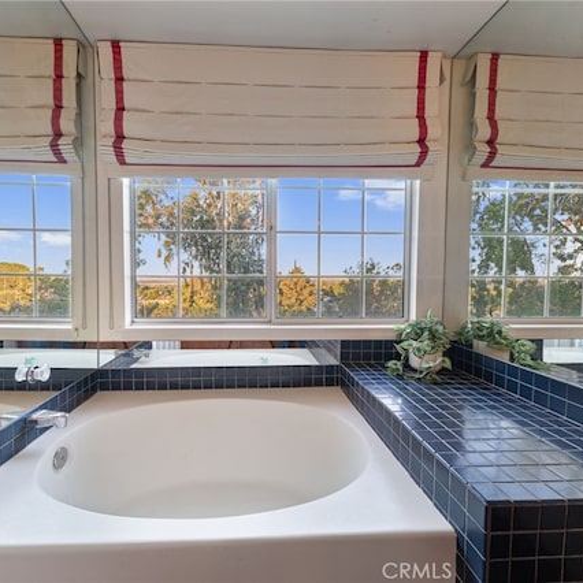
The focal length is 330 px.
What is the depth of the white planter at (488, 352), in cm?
142.8
